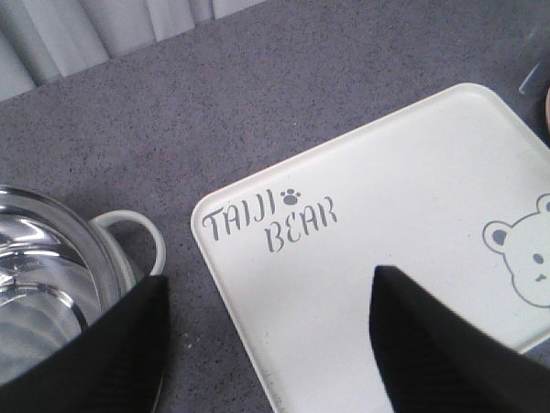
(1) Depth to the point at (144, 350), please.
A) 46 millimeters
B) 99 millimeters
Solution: B
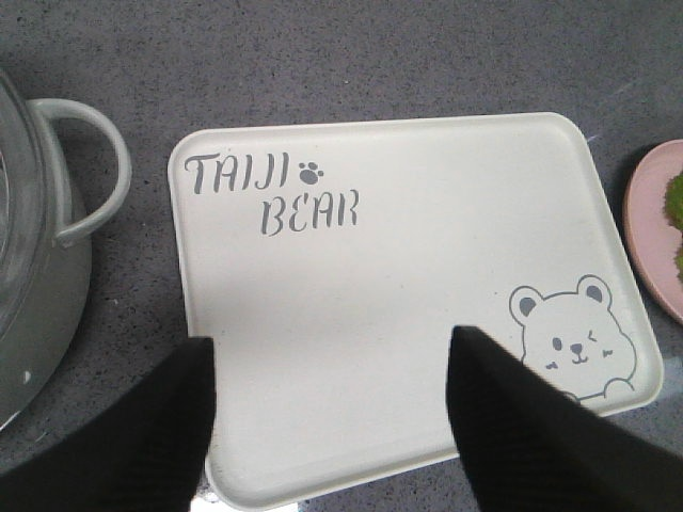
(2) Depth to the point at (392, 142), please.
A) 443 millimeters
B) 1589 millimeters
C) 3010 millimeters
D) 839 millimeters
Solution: A
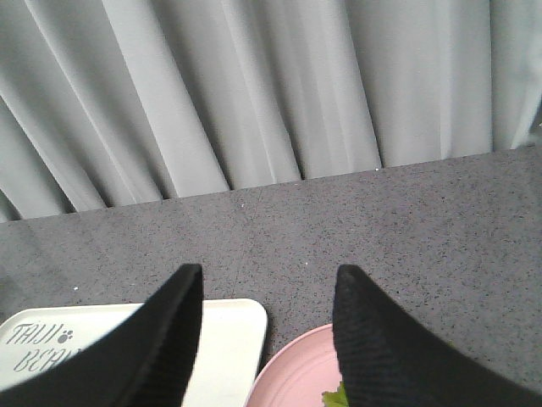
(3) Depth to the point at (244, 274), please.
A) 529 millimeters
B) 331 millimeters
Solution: A
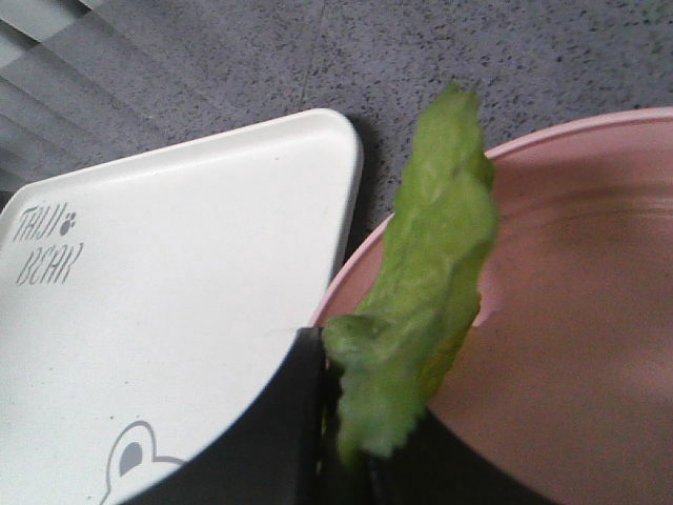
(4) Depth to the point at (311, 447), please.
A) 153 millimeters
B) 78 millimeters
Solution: B
